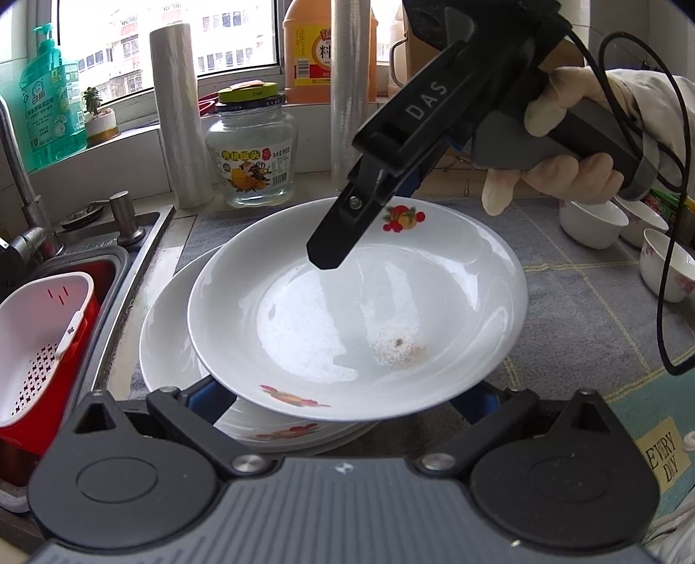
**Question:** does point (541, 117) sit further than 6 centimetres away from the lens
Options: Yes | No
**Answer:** Yes

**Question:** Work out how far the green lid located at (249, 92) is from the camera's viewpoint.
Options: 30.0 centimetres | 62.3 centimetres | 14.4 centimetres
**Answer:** 30.0 centimetres

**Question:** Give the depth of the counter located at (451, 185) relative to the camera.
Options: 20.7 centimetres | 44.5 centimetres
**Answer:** 44.5 centimetres

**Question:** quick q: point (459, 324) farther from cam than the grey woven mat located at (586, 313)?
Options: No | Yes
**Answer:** No

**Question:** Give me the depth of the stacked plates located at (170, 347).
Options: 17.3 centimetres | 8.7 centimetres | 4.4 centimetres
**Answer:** 17.3 centimetres

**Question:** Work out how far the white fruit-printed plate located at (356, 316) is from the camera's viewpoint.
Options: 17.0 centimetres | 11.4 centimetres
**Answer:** 17.0 centimetres

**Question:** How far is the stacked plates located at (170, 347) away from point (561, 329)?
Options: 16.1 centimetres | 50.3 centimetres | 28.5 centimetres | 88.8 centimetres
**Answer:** 28.5 centimetres

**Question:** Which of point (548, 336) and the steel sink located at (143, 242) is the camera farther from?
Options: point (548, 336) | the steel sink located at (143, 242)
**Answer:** the steel sink located at (143, 242)

